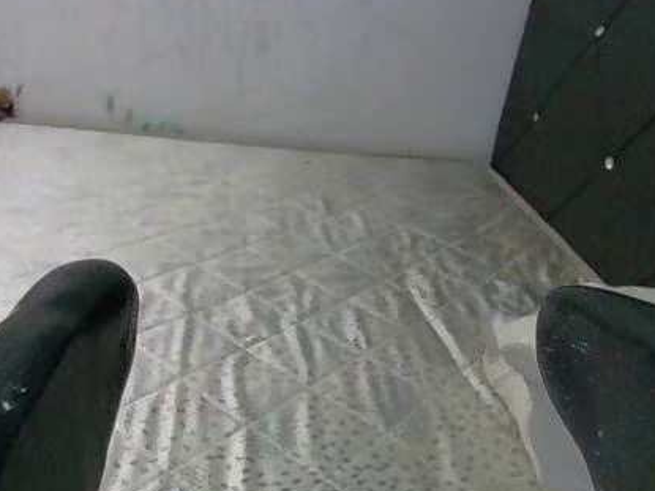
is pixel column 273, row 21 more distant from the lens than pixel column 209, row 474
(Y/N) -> Y
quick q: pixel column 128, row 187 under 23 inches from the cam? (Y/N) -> N
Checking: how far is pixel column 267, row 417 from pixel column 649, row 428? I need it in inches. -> Roughly 23.4 inches.
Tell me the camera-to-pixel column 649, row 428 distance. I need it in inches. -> The depth is 3.0 inches.
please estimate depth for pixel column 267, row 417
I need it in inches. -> Roughly 25.2 inches from the viewpoint.
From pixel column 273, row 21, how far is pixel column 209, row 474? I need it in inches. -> Somewhere around 38.5 inches.
